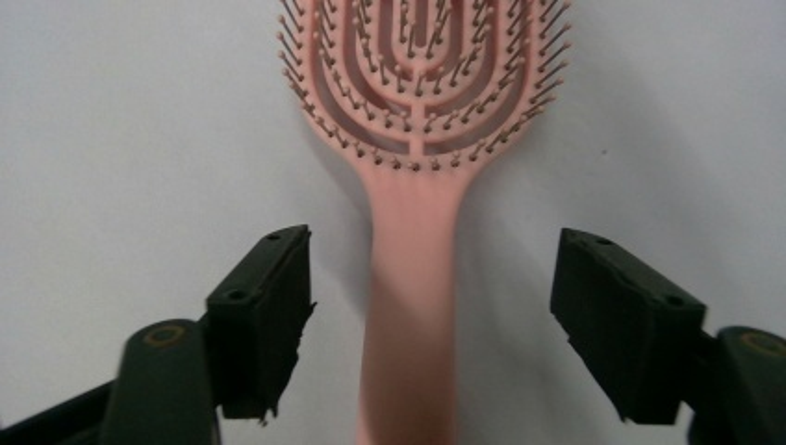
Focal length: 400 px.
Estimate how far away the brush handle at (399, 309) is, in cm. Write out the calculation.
Actual span: about 2.1 cm
Edges: (367, 308), (452, 311)
Span in the image = sqrt((452 - 367)^2 + (311 - 308)^2) = 85 px
Distance = focal length * actual span / span in the image = 400 * 2.1 / 85 = 9.9 cm
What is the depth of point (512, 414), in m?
0.121
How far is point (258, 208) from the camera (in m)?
0.122
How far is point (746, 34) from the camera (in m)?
0.115
